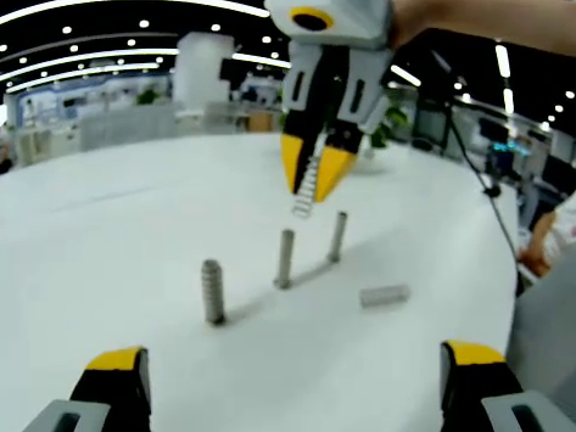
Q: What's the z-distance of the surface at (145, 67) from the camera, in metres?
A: 4.30
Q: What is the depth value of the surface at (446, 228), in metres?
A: 0.42
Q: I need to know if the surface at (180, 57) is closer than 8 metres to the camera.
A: Yes.
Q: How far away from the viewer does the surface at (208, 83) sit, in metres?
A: 4.16
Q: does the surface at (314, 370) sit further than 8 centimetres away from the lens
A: Yes.
